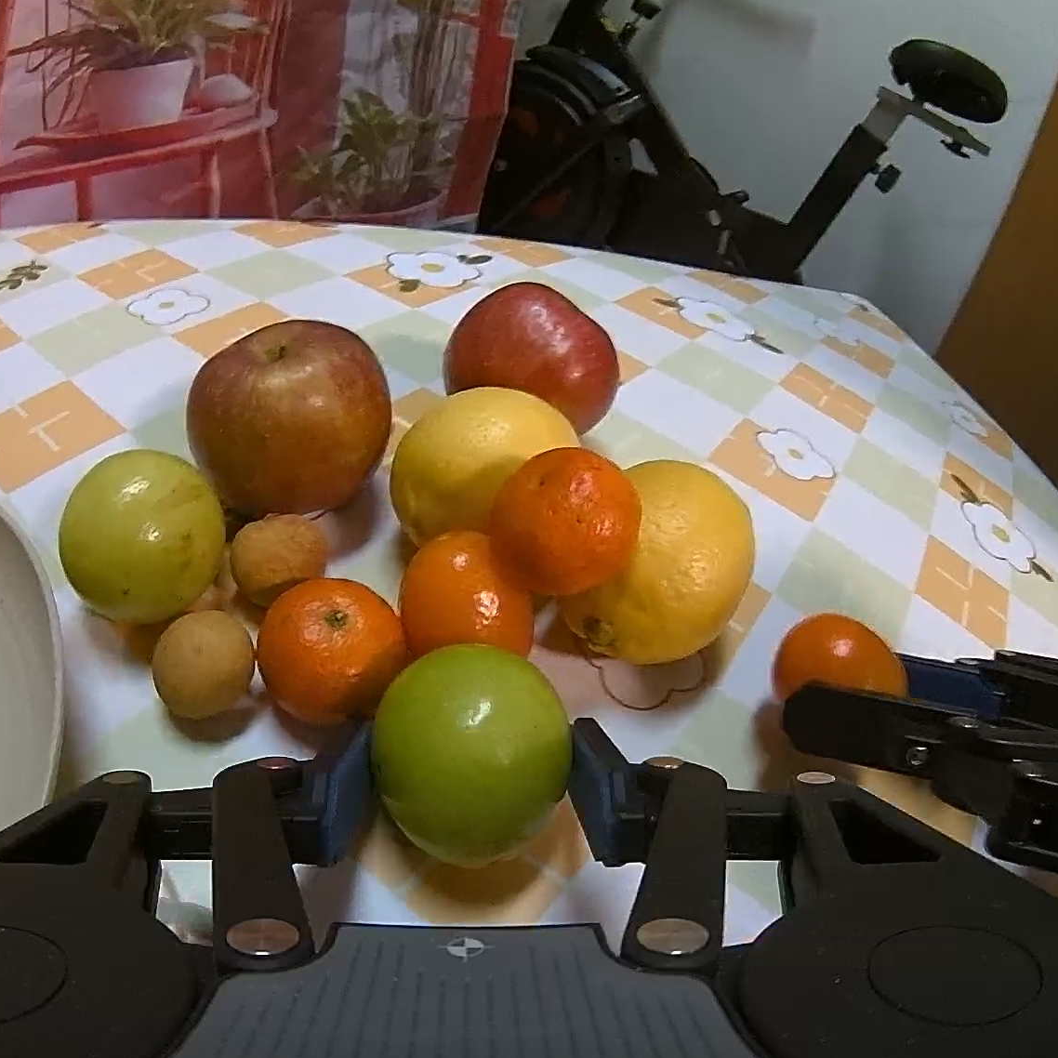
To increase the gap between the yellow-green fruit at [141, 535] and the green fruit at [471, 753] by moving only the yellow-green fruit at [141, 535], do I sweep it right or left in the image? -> Left
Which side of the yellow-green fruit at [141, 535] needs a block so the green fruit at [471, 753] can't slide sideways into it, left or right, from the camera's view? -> Right
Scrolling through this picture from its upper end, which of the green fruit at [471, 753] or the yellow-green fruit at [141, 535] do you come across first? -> The yellow-green fruit
